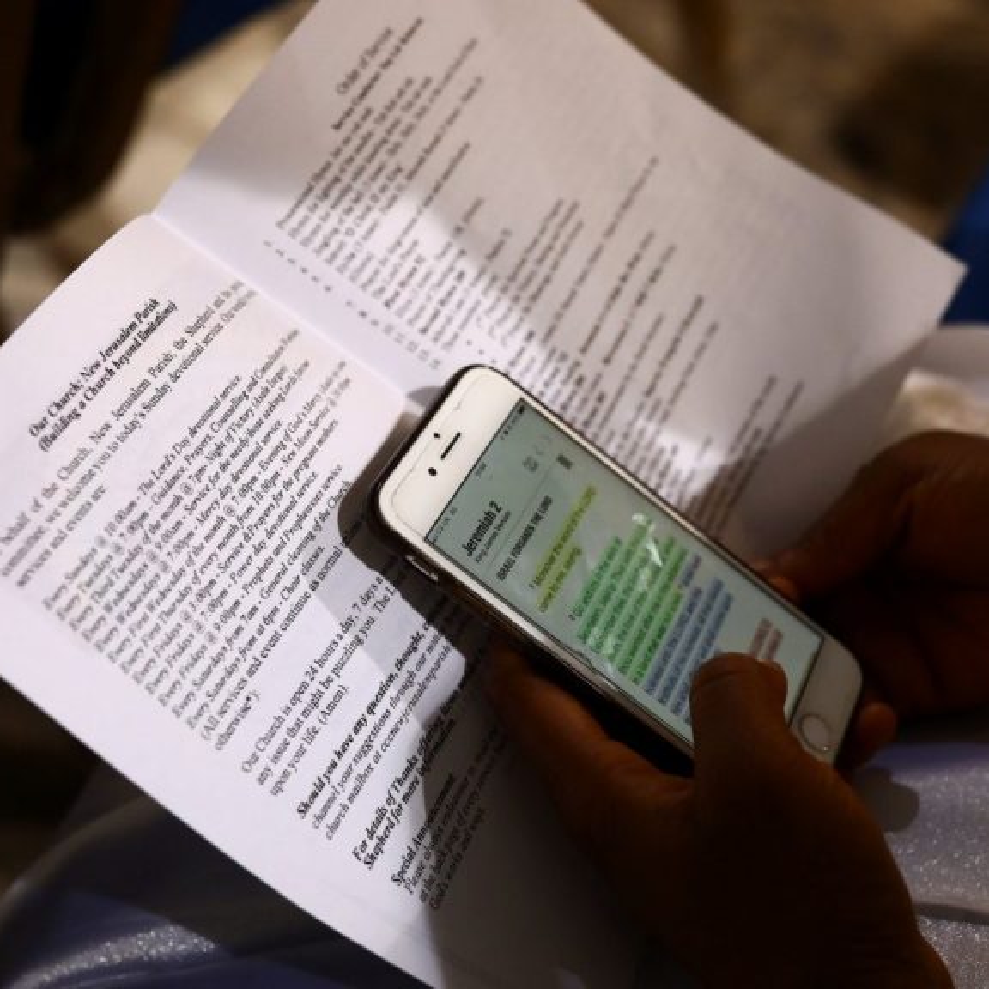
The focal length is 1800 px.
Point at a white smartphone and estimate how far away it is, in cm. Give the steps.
Position in the image: (594, 564)
Edges: (406, 443), (845, 725)
Span in the image = sqrt((845 - 406)**2 + (725 - 443)**2) = 522 px
Physical span ~ 13.2 cm
Depth = focal length * physical span / span in the image = 1800 * 13.2 / 522 = 45.5 cm
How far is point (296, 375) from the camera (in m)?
0.435
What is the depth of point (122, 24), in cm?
57.5
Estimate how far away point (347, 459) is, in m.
0.437
